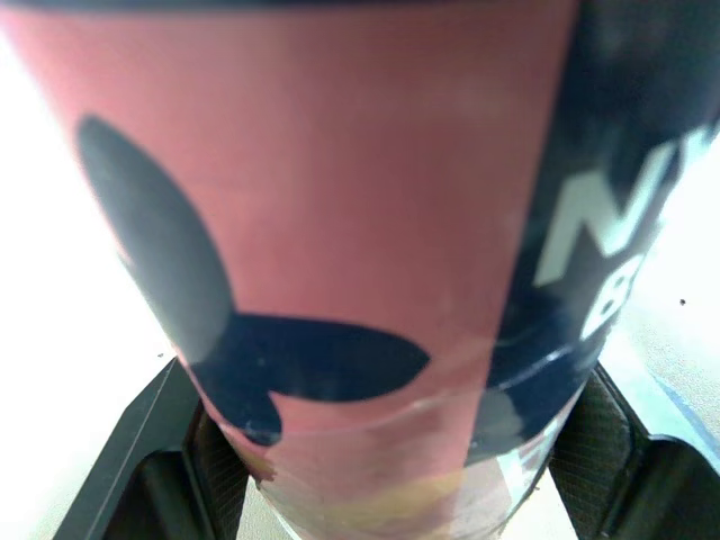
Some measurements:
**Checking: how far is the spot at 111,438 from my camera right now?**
~2.4in

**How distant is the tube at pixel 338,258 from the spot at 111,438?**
~1.7in

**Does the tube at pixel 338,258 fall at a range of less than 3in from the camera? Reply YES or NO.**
YES

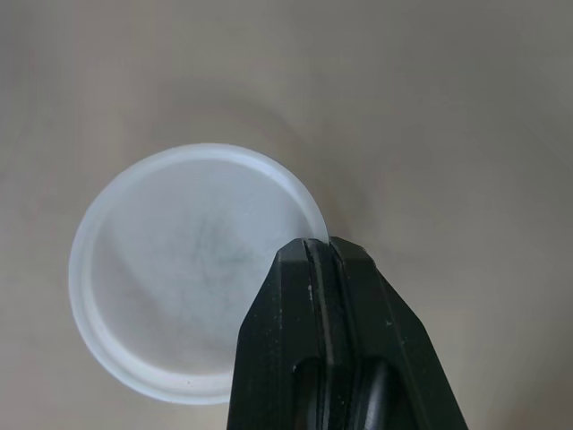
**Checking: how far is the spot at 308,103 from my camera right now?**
~3.7in

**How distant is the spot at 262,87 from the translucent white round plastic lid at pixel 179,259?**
~2.1in

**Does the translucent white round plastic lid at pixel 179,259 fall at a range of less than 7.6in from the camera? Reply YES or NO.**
YES

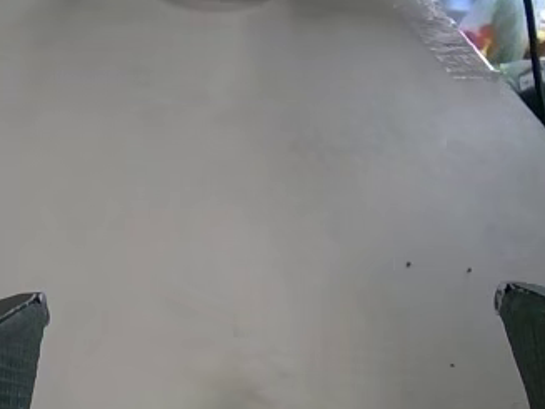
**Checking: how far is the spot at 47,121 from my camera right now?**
~10.0in

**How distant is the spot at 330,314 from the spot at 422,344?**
~1.0in

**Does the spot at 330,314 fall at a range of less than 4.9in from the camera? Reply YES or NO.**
NO

